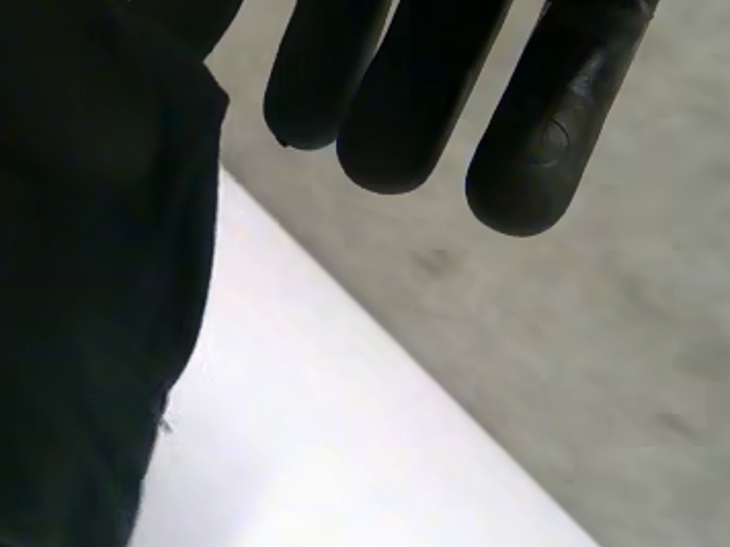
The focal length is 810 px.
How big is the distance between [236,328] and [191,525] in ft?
0.498

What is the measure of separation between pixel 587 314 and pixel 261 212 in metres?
0.266

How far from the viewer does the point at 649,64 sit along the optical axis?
1.912 ft

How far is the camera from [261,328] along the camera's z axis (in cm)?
56.2

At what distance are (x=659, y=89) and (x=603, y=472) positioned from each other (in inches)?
11.33

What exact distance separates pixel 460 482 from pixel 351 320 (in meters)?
0.144

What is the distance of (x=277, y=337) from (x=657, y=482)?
30.4 centimetres

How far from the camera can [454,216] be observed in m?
0.640

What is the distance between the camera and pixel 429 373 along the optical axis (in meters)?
0.667

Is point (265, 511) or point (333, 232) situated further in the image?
point (333, 232)

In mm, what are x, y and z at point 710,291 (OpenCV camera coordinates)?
(242, 12, 602)

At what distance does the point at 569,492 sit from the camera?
2.155 feet

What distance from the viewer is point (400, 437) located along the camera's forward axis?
588 mm

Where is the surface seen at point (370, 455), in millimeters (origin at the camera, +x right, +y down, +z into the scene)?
(2, 121, 555)

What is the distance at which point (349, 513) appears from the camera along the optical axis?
508 mm

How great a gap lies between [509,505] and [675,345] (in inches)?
6.57

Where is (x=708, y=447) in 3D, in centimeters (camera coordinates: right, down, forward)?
(24.5, 12.4, 62.3)

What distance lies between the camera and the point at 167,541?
41.2cm

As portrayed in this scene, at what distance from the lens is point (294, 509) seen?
481 mm
